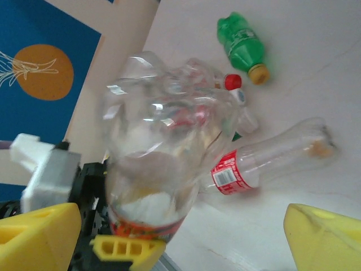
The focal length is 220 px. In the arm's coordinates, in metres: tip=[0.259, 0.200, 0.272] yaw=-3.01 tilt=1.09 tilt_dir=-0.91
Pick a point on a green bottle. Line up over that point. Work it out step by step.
Green bottle: pixel (242, 46)
Spot straight below the gripper: (333, 225)
Offset right in the image ≈ -0.053 m
Offset up in the image ≈ 0.273 m
Image right, in the arm's axes = (cos(yaw), sin(yaw)) = (cos(-3.01), sin(-3.01)) = (-0.991, -0.131)
Image up, in the arm's axes = (-sin(yaw), cos(yaw)) = (0.131, -0.991)
Move = offset right × image right + offset up × image up = -0.053 × (-0.991, -0.131) + 0.273 × (0.131, -0.991) = (0.088, -0.264) m
Target = tip + move = (0.259, 0.200) + (0.088, -0.264) = (0.347, -0.064) m
Distance to move = √(0.088² + (-0.264)²) = 0.278 m
Lined up already (within 0.02 m)? 0.278 ≥ 0.02, so no
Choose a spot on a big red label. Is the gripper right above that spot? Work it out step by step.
Big red label: pixel (230, 174)
Spot straight below the gripper: (333, 225)
Offset right in the image ≈ -0.098 m
Offset up in the image ≈ 0.068 m
Image right, in the arm's axes = (cos(yaw), sin(yaw)) = (cos(-3.01), sin(-3.01)) = (-0.991, -0.131)
Image up, in the arm's axes = (-sin(yaw), cos(yaw)) = (0.131, -0.991)
Move = offset right × image right + offset up × image up = -0.098 × (-0.991, -0.131) + 0.068 × (0.131, -0.991) = (0.106, -0.055) m
Target = tip + move = (0.259, 0.200) + (0.106, -0.055) = (0.365, 0.145) m
Distance to move = √(0.106² + (-0.055)²) = 0.119 m
Lined up (within 0.02 m)? 0.119 ≥ 0.02, so no
